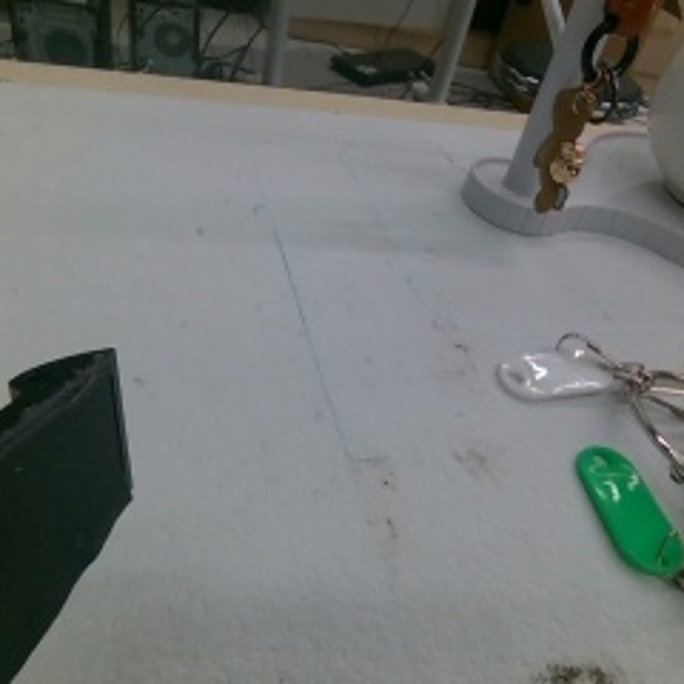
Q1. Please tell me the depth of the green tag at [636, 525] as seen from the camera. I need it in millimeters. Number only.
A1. 196

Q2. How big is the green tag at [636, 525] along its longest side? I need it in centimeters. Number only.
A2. 4.7

